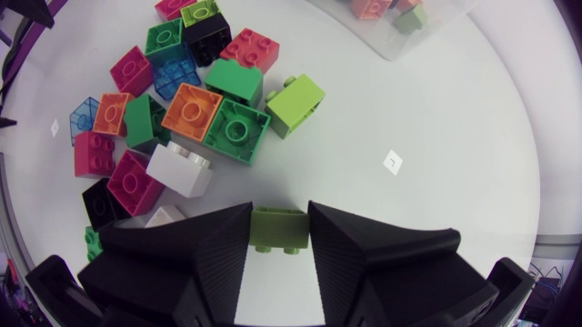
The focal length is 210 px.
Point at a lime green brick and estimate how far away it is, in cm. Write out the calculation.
Position in the image: (292, 104)
Opposite edges: (281, 92), (306, 118)
Size in pixels = sqrt((306 - 281)^2 + (118 - 92)^2) = 36 px
Physical size ≈ 2.1 cm
Depth = focal length * physical size / size in pixels = 210 * 2.1 / 36 = 12.2 cm
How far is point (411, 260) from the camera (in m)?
0.04
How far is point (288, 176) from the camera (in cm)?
13.9
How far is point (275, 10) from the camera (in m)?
0.16
